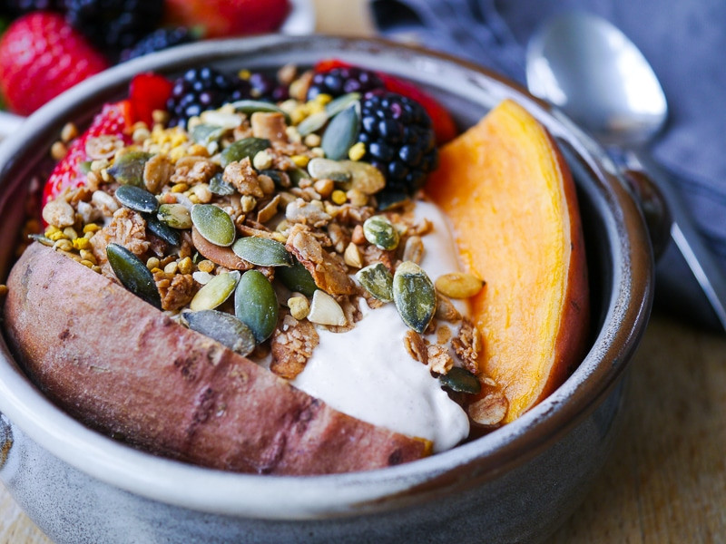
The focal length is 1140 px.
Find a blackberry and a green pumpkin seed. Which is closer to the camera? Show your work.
Blackberry: at (397, 140), depth ≈ 23.8 cm
Green pumpkin seed: at (222, 329), depth ≈ 20.3 cm
Depths: 20.3 < 23.8
Answer: green pumpkin seed
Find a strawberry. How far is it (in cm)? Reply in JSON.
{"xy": [412, 93], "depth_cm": 26.5}
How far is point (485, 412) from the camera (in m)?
0.211
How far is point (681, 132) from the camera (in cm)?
32.3
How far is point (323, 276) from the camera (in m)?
0.212
